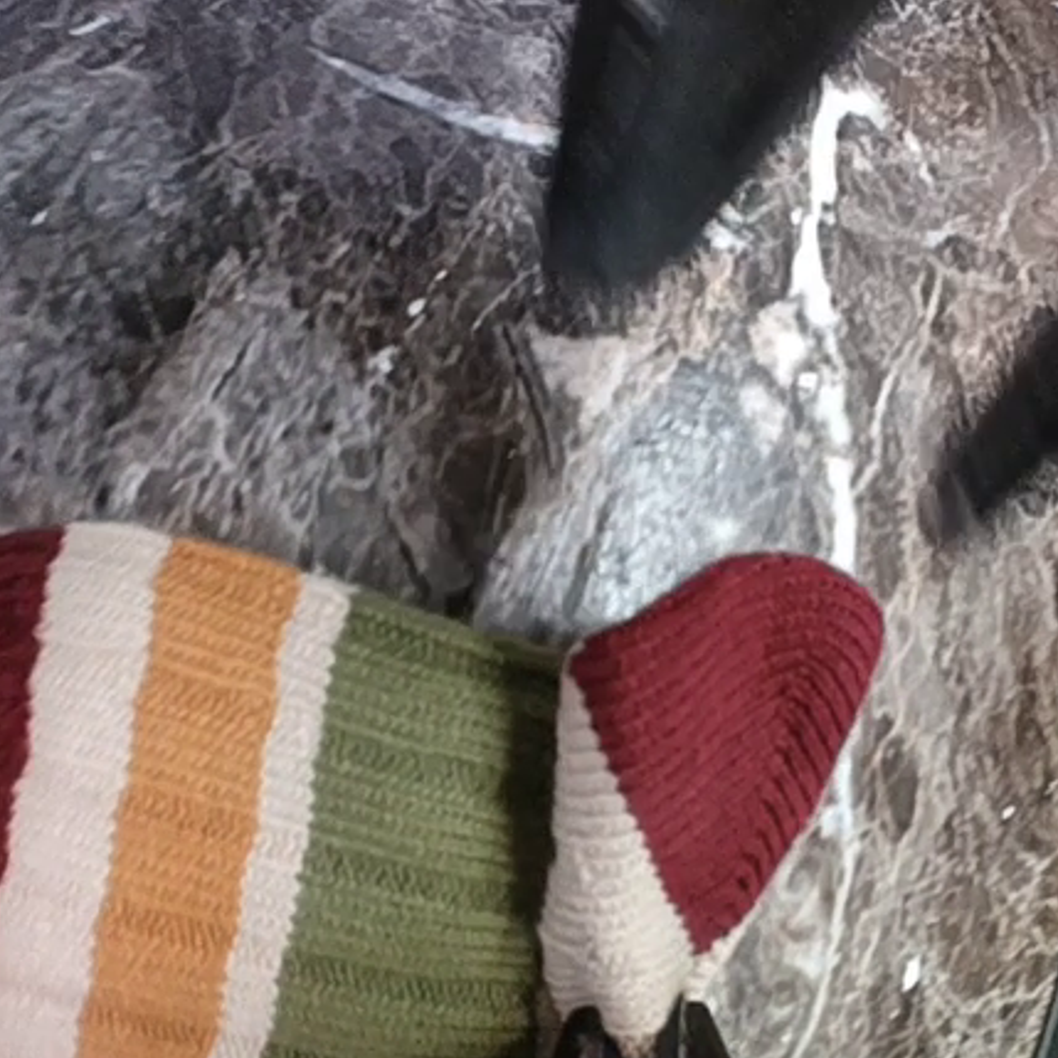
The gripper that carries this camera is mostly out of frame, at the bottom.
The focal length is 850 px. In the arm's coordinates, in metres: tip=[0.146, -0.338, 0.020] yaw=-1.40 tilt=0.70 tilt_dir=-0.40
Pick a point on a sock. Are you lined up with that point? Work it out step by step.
Sock: pixel (709, 711)
Where the gripper would land if lowered straight down: (597, 1001)
Offset right in the picture: about 0.001 m
Offset up in the picture: about 0.038 m
Picture right, in the arm's axes = (cos(yaw), sin(yaw)) = (cos(-1.40), sin(-1.40)) = (0.170, -0.985)
Picture up, in the arm's axes = (-sin(yaw), cos(yaw)) = (0.985, 0.170)
Move = offset right * picture right + offset up * picture up = 0.001 * (0.170, -0.985) + 0.038 * (0.985, 0.170) = (0.038, 0.005) m
Target = tip + move = (0.146, -0.338) + (0.038, 0.005) = (0.184, -0.333) m
Distance to move = sqrt(0.038^2 + 0.005^2) = 0.038 m
Lined up (within 0.02 m)? 0.038 >= 0.02, so no
